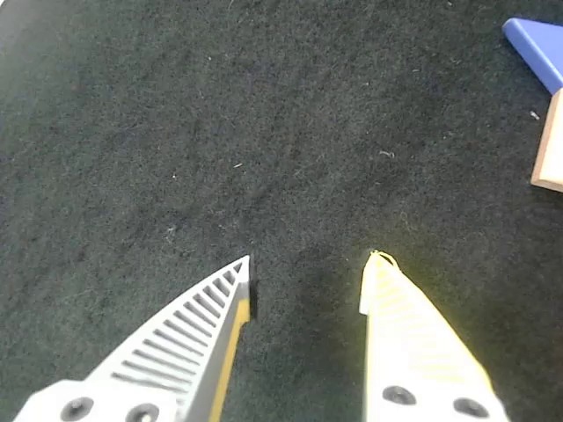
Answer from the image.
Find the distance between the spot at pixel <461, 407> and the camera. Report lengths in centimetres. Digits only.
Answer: 7.3
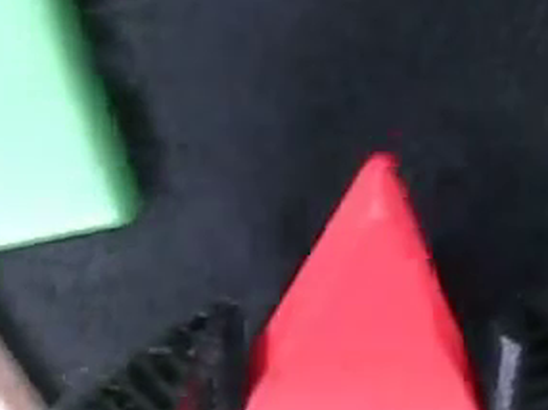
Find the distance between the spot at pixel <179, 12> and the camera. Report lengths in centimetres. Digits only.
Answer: 11.8
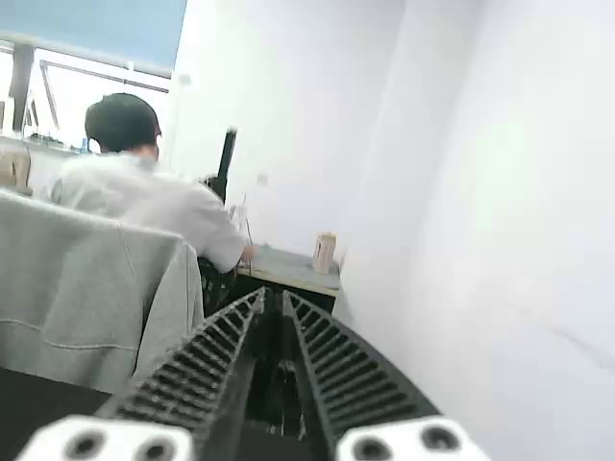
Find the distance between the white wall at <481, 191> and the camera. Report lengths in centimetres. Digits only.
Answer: 125.7
